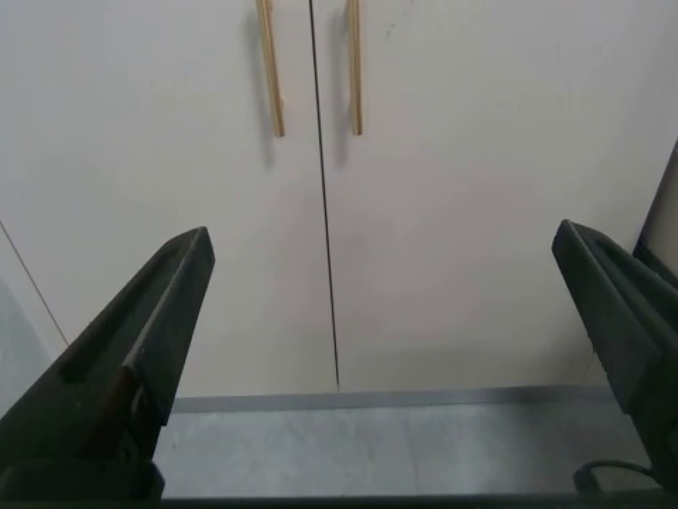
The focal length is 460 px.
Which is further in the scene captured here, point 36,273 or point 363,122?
point 36,273

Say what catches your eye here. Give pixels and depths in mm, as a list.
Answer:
- cabinet doors (332, 170): 536 mm

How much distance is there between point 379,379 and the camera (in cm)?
75.3

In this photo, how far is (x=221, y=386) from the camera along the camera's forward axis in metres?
0.760

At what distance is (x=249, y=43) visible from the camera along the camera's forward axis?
1.495 ft

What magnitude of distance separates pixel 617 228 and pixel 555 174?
126 millimetres

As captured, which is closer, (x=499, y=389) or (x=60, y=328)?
(x=60, y=328)

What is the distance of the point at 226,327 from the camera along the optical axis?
68.3cm

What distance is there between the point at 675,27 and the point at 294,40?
0.378 m

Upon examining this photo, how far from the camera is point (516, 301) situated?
2.139 feet

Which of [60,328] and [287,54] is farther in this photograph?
[60,328]

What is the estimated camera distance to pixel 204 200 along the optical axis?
559 mm

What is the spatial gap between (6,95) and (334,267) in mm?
411

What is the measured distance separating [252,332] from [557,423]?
567mm

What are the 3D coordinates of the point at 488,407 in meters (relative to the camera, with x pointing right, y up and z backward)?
(0.275, -0.282, -0.832)

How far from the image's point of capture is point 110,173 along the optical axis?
54.1 centimetres

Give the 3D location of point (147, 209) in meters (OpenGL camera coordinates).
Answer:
(-0.232, 0.054, -0.567)

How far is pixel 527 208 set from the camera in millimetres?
564
